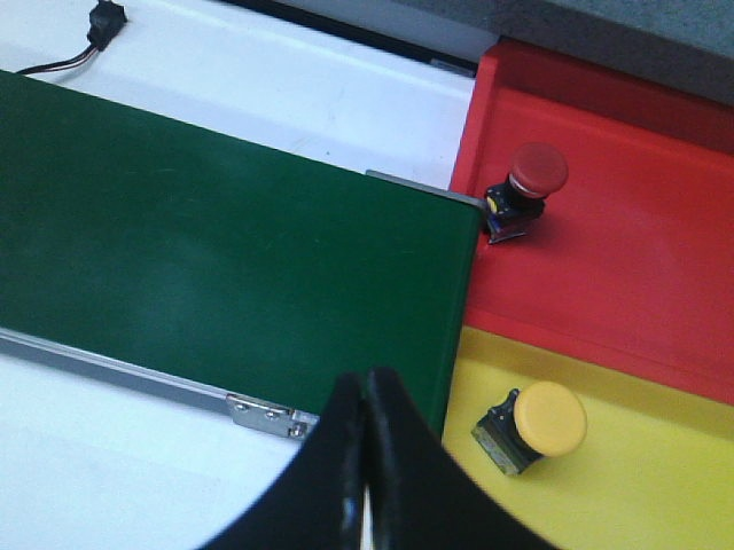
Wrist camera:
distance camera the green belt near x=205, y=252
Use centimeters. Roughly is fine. 31 centimeters
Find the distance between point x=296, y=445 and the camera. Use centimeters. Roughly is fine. 34 centimeters
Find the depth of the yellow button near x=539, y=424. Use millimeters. 287 millimeters
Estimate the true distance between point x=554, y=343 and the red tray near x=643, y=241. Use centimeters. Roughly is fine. 14 centimeters
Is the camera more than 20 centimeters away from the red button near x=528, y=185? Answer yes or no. yes
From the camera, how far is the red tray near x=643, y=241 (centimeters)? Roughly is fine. 43 centimeters
